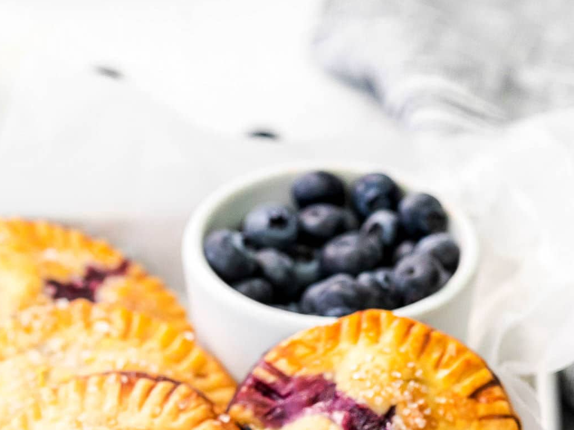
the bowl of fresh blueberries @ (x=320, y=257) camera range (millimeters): 463
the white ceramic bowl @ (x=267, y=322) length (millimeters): 85
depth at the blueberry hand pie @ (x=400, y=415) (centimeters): 40.4
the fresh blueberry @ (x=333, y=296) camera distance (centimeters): 44.1
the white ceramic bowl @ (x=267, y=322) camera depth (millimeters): 439
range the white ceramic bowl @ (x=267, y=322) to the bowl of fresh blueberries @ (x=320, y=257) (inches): 1.4
